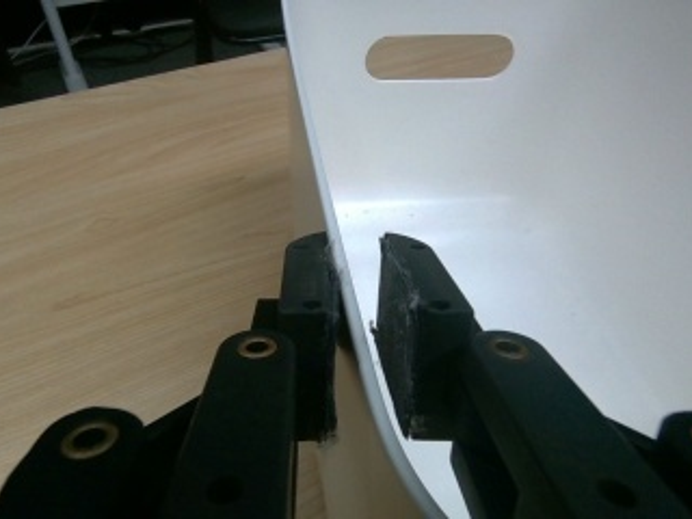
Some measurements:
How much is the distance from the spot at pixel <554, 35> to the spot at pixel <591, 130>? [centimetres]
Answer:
5.8 cm
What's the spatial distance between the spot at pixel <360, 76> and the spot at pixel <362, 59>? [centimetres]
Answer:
1.0 cm
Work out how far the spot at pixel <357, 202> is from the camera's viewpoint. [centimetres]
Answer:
30.9 cm
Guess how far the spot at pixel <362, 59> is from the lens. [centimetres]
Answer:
26.3 cm
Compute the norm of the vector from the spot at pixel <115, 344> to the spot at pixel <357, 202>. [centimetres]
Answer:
16.8 cm
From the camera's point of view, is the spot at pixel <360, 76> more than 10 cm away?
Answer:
yes
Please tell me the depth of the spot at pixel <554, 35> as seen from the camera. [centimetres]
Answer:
27.5 cm
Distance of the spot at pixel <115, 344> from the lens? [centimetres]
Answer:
23.7 cm
